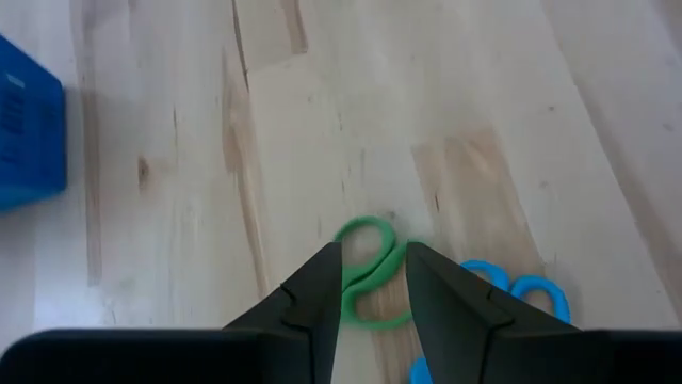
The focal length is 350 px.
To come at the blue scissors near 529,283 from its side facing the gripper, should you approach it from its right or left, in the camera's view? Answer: left
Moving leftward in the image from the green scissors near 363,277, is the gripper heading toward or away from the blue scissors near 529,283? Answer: away from
